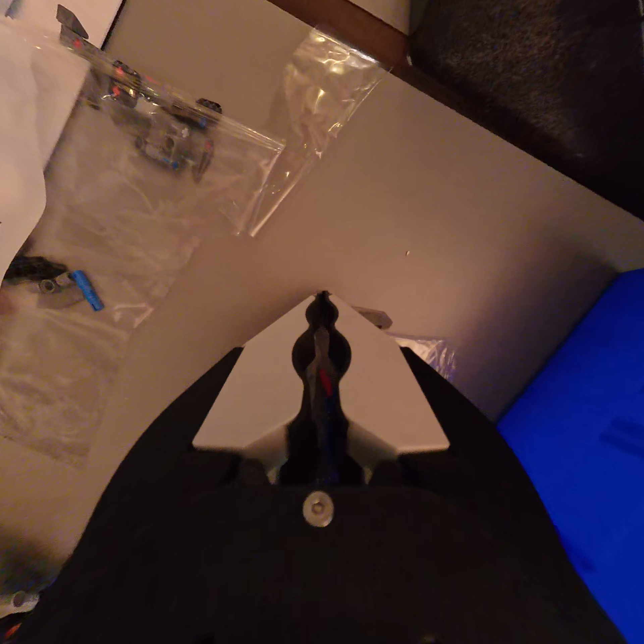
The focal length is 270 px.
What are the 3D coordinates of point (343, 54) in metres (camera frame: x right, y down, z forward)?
(0.012, -0.142, 0.143)

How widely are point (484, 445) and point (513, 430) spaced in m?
0.108

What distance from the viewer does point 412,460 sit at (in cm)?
6.2

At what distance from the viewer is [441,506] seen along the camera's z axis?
0.164 ft

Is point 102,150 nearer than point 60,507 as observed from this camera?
Yes

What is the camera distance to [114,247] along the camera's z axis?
151mm

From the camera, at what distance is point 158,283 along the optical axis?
0.504 ft

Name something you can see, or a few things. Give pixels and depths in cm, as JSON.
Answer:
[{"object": "pale worktop", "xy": [418, 195], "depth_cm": 14.9}, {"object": "loose blue pin", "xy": [87, 289], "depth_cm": 14.9}, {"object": "blue bin", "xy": [585, 418], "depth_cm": 11.6}]

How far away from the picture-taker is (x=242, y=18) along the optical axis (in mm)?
142

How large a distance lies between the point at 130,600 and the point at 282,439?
3.6 cm

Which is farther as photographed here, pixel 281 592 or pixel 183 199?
pixel 183 199

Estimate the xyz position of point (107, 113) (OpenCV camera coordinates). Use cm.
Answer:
(-10.9, -10.6, 13.7)

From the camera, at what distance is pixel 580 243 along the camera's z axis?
0.150 metres

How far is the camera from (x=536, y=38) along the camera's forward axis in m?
0.105

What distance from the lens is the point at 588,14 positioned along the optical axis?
0.092m

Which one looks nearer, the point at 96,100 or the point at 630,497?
the point at 630,497

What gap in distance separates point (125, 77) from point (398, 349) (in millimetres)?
169

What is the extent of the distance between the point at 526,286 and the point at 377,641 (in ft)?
0.561
